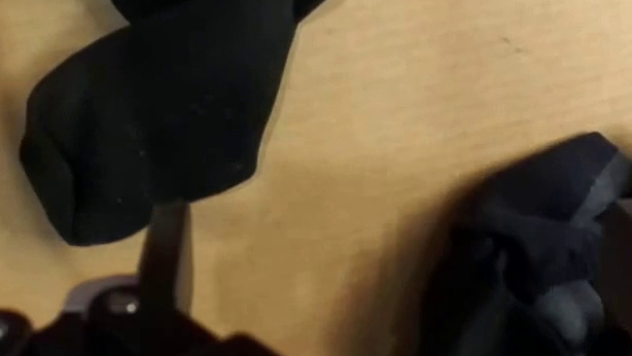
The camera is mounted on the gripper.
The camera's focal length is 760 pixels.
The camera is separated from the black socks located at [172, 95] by 0.272 m.
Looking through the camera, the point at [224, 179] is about 0.292 m away.
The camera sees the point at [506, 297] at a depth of 0.330 m.
